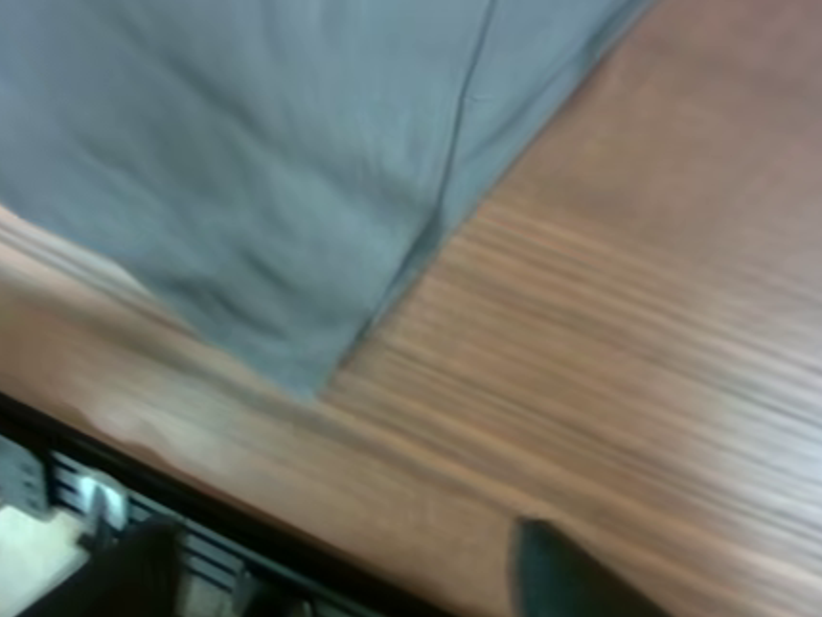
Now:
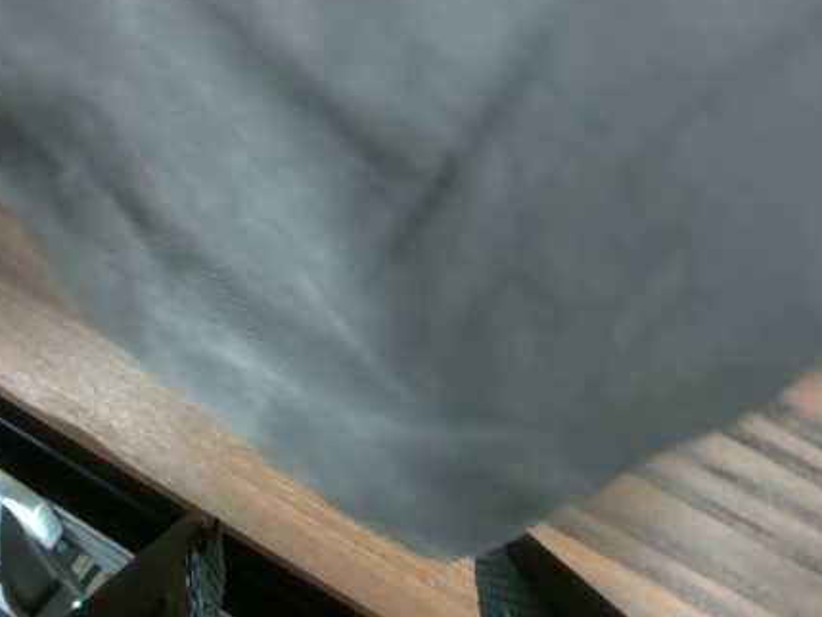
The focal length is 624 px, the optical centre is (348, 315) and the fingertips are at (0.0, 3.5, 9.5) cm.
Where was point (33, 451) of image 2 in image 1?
[117, 468]
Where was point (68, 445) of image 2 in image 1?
[137, 463]
